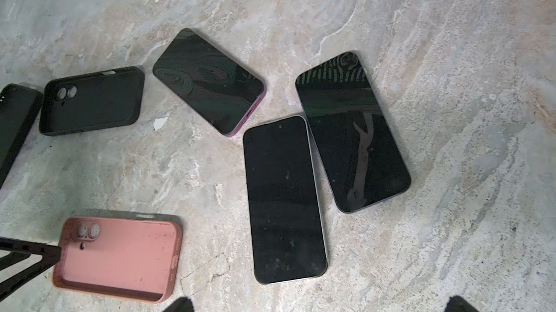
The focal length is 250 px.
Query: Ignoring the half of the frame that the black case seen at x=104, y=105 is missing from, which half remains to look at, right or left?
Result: left
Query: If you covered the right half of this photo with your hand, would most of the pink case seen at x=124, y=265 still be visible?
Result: yes
